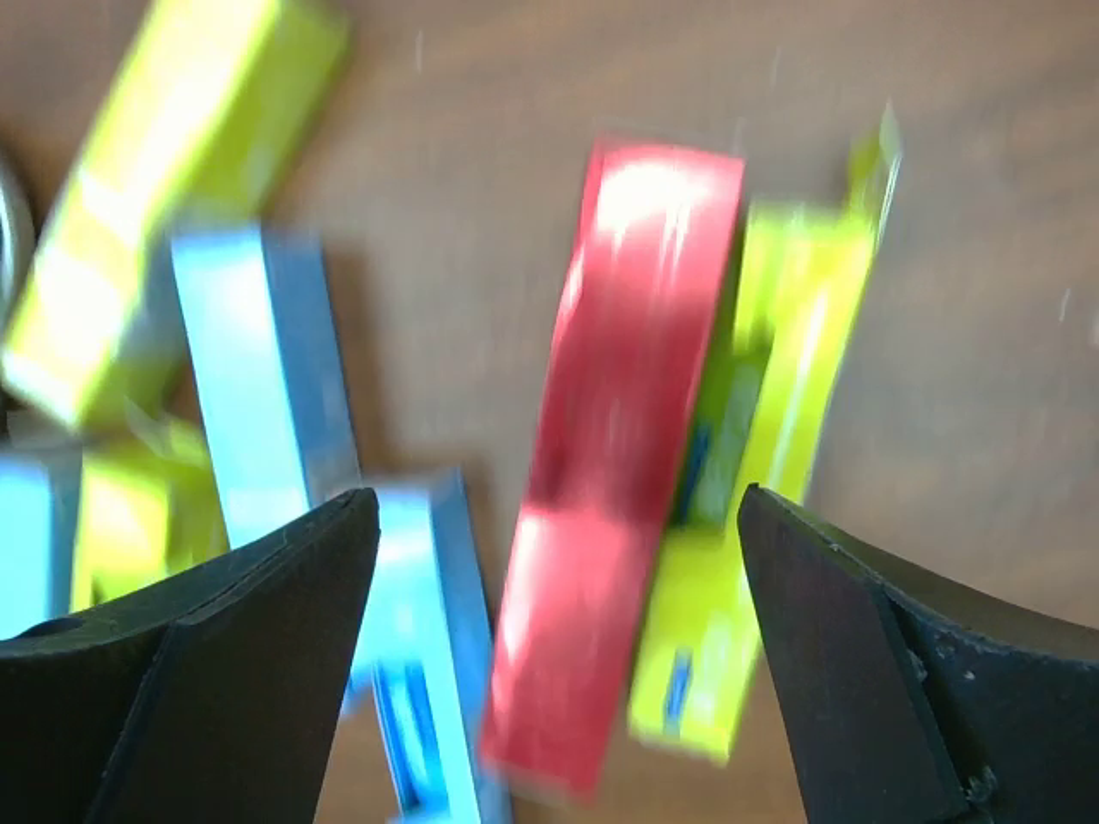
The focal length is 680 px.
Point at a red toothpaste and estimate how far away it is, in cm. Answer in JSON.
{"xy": [658, 210], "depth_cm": 16.8}
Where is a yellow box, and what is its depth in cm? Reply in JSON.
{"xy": [215, 95], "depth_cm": 19.5}
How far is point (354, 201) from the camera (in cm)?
23.2
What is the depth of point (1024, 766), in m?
0.06
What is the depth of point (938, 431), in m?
0.21
